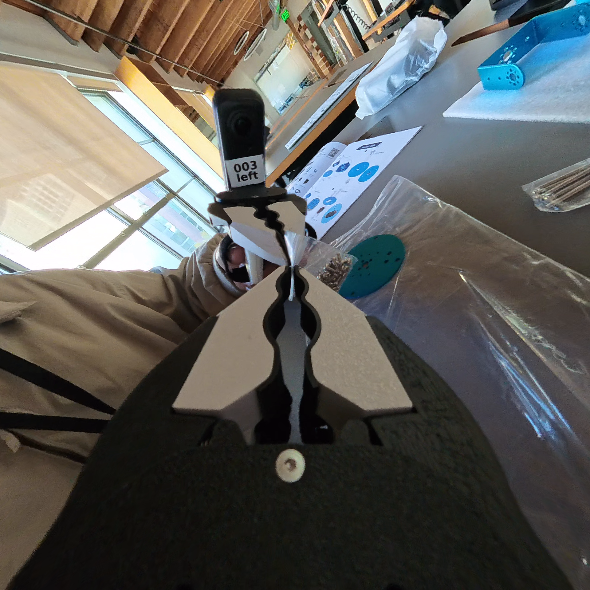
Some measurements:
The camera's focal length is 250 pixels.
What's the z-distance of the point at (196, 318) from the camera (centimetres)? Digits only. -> 42.6
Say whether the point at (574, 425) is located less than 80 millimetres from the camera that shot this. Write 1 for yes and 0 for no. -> 0
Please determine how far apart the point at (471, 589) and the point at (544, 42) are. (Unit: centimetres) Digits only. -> 44.2
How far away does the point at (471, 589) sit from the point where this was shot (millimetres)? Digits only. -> 36
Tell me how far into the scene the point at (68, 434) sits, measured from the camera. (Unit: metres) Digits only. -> 0.241
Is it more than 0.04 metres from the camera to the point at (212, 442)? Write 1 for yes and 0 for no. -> 1
